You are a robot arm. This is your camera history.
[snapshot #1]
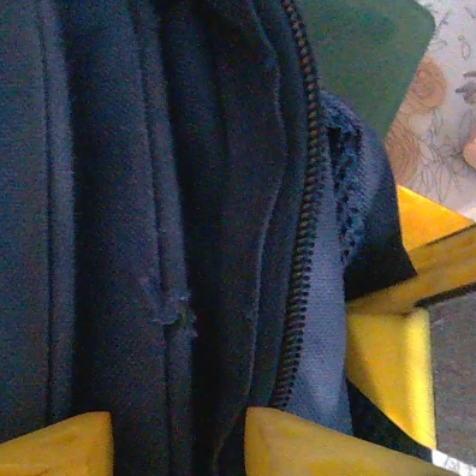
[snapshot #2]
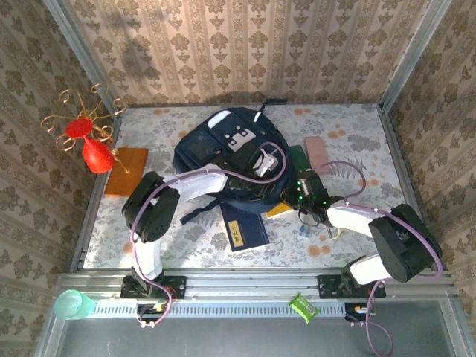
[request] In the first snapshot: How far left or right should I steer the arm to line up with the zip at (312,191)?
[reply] right 2.4 centimeters
